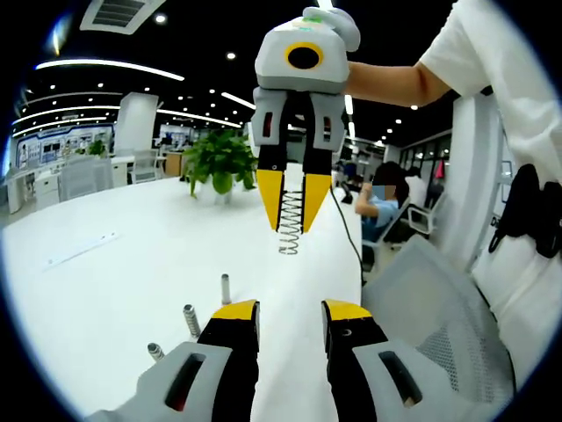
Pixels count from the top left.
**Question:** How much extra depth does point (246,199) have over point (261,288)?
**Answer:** 54.4 cm.

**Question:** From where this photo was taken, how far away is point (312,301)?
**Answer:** 30.6 cm.

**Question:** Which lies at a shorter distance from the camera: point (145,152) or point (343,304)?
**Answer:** Point (343,304).

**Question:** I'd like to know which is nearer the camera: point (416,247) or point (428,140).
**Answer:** Point (416,247).

